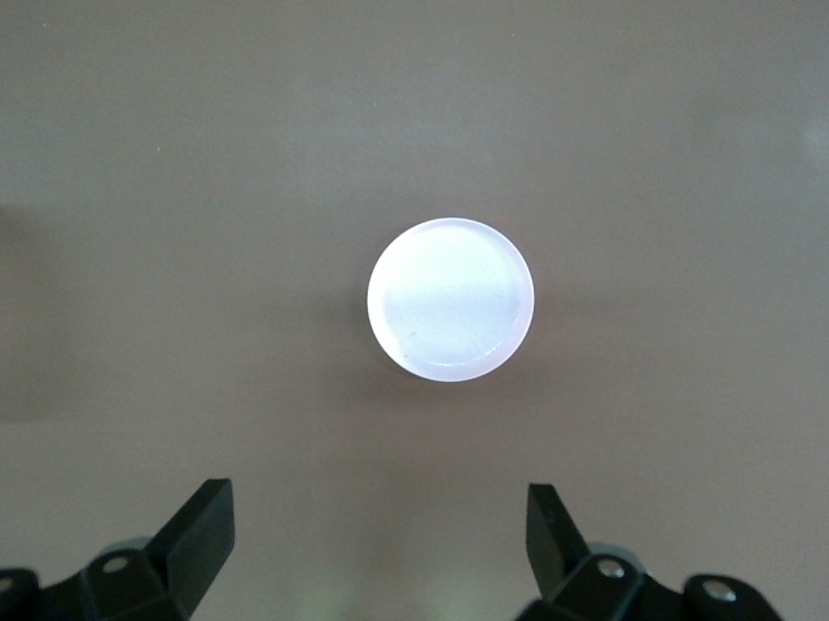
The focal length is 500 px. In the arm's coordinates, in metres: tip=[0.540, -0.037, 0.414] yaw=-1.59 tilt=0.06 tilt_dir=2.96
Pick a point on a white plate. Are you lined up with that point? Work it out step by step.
White plate: at (448, 299)
Where the gripper would land: (407, 303)
Error right in the picture ≈ 0.046 m
Error up in the picture ≈ 0.003 m
Picture right, in the arm's axes = (cos(yaw), sin(yaw)) = (cos(-1.59), sin(-1.59)) = (-0.019, -1.000)
Picture up, in the arm's axes = (-sin(yaw), cos(yaw)) = (1.000, -0.019)
Move = error right × picture right + error up × picture up = 0.046 × (-0.019, -1.000) + 0.003 × (1.000, -0.019) = (0.002, -0.046) m
Goal = tip + move = (0.540, -0.037) + (0.002, -0.046) = (0.542, -0.083) m
Length of the move = √(0.002² + (-0.046)²) = 0.046 m
Lined up (within 0.02 m)? 0.046 ≥ 0.02, so no
